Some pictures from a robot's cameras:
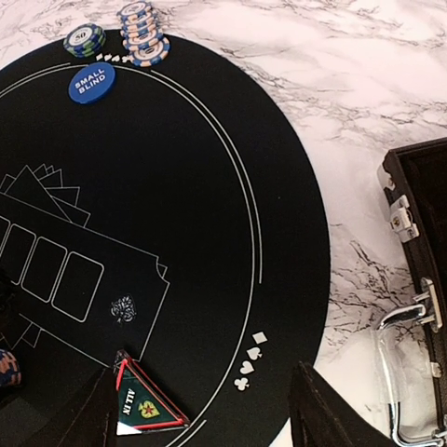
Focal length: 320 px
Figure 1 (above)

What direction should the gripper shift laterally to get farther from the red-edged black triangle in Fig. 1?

Right

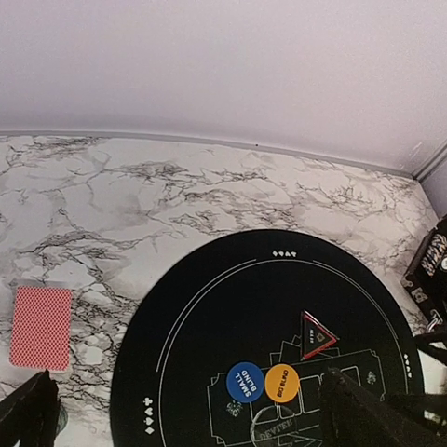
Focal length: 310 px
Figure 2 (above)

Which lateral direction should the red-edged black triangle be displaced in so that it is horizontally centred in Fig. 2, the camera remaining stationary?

Left

